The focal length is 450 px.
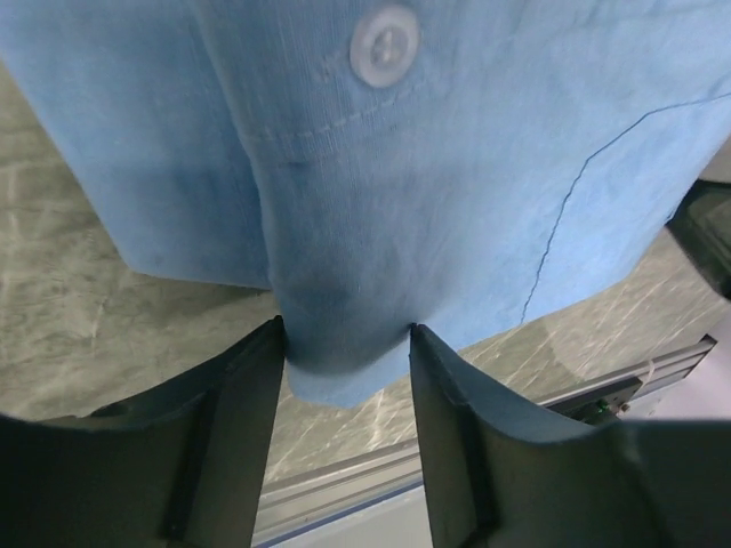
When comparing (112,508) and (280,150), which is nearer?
(112,508)

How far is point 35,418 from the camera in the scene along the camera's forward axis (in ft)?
0.497

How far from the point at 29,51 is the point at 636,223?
0.218 meters

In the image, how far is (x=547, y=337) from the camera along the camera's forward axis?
0.317 metres

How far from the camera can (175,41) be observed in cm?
8.9

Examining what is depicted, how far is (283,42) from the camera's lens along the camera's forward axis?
8.5 cm

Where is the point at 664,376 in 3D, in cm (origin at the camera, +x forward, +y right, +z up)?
(57.1, 38.8, -12.8)

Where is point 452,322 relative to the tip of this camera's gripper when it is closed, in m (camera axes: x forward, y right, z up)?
(0.031, 0.042, -0.001)

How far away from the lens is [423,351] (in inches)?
4.67

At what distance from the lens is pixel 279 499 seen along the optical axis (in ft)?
0.898

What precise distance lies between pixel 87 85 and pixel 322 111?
0.164 ft

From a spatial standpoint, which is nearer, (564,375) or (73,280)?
(73,280)

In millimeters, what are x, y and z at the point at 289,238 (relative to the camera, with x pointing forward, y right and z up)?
(115, -19, 10)

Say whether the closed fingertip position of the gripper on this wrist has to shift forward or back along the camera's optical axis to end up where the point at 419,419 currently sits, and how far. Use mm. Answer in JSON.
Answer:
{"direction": "back", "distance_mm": 30}

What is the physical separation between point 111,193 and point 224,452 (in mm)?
72

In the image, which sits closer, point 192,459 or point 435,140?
point 192,459

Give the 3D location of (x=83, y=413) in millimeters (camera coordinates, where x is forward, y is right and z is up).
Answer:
(160, -101, -50)

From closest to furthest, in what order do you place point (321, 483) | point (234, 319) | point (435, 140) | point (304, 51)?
point (304, 51), point (435, 140), point (234, 319), point (321, 483)

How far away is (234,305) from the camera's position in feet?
0.534

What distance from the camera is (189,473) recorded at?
7.0 centimetres

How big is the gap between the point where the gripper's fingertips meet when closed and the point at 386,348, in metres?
0.020

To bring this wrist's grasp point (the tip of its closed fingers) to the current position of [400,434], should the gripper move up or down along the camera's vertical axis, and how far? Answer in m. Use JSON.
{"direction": "down", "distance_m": 0.088}

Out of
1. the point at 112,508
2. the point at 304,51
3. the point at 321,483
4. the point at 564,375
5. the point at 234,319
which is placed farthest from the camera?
the point at 564,375

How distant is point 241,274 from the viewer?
0.141m

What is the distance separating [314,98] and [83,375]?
124 millimetres

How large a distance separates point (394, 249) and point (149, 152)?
7.0 cm
